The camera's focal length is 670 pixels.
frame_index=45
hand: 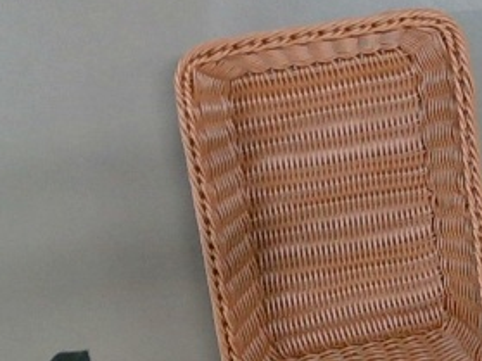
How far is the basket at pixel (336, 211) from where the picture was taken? Close to 63 centimetres.
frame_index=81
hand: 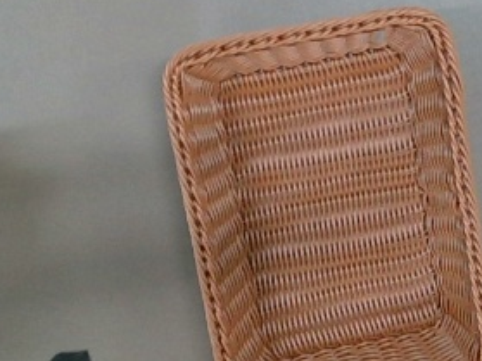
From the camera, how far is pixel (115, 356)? That's 68 centimetres.
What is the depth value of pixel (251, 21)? Maybe 60 centimetres.
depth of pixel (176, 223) 65 centimetres, roughly.
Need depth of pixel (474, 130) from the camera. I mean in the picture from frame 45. Roughly 53 centimetres from the viewpoint.
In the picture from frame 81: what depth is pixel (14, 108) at About 65 centimetres from the camera.
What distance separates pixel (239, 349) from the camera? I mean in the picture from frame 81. Somewhere near 63 centimetres.
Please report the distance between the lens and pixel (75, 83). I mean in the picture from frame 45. Roughly 64 centimetres.
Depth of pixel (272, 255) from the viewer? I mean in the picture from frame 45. It's 64 centimetres away.
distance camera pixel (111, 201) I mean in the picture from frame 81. 65 centimetres from the camera.
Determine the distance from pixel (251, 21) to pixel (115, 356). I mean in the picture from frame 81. Roughly 35 centimetres in a straight line.
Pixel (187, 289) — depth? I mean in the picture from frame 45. About 66 centimetres from the camera.
